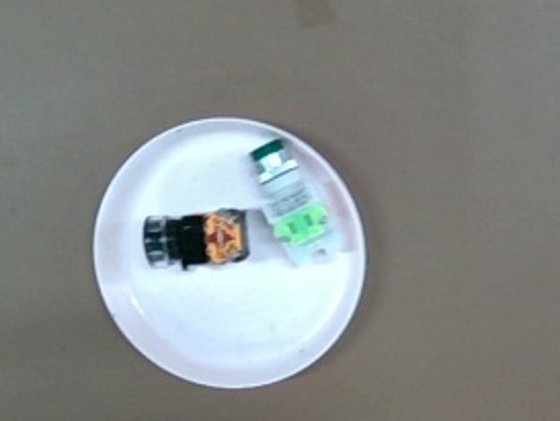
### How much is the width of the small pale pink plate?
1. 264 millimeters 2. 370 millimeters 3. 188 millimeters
3

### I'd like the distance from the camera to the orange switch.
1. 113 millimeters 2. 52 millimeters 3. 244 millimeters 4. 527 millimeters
4

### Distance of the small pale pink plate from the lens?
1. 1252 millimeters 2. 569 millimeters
2

